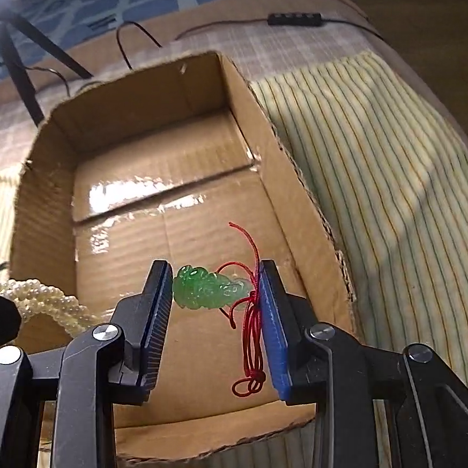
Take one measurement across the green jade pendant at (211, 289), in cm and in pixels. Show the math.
Physical size ≈ 1.4 cm
Endpoints: (209, 308), (214, 272)
Apparent size = sqrt((214 - 209)^2 + (308 - 272)^2) = 36 px
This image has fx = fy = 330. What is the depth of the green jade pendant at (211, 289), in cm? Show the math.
Depth = focal length * physical size / apparent size = 330 * 1.4 / 36 = 12.8 cm
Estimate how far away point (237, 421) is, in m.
0.131
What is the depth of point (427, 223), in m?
0.193
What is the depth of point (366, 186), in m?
0.220
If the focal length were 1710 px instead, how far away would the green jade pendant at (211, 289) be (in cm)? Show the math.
Depth = focal length * physical size / apparent size = 1710 * 1.4 / 36 = 66.5 cm
